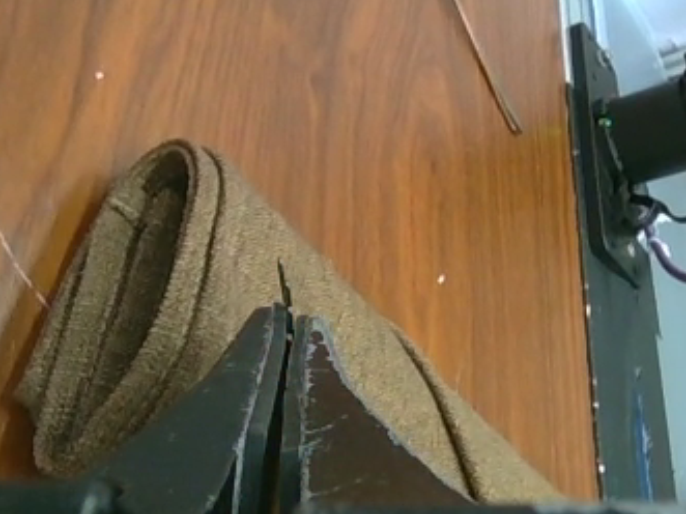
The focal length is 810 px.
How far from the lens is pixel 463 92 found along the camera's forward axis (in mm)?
403

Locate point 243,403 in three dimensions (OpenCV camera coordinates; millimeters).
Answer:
(-12, 17, 95)

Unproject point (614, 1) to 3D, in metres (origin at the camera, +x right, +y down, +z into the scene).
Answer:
(0.252, -0.237, 0.733)

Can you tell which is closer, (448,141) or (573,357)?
(448,141)

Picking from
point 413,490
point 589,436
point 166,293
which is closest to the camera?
point 413,490

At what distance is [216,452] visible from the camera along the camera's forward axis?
0.268ft

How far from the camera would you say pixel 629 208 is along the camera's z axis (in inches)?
21.28

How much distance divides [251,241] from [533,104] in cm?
34.2

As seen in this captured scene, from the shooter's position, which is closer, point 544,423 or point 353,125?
point 353,125

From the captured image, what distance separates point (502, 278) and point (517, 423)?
0.068 metres

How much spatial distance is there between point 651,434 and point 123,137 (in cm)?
40.4

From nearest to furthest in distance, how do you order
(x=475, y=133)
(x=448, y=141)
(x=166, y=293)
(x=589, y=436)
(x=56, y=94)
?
1. (x=166, y=293)
2. (x=56, y=94)
3. (x=448, y=141)
4. (x=475, y=133)
5. (x=589, y=436)

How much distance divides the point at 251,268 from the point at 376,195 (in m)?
0.125

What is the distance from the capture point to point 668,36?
850 mm

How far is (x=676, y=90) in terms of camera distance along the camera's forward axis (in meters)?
0.533

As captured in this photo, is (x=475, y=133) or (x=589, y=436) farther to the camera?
(x=589, y=436)

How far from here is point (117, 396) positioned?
15.0cm

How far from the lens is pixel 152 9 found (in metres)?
0.228

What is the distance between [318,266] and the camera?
0.222 m

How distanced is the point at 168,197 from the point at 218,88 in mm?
64

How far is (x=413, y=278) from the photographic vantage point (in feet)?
1.038

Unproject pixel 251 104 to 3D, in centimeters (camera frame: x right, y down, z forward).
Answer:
(-2.9, -4.9, 25.6)

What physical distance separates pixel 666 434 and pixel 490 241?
229 millimetres
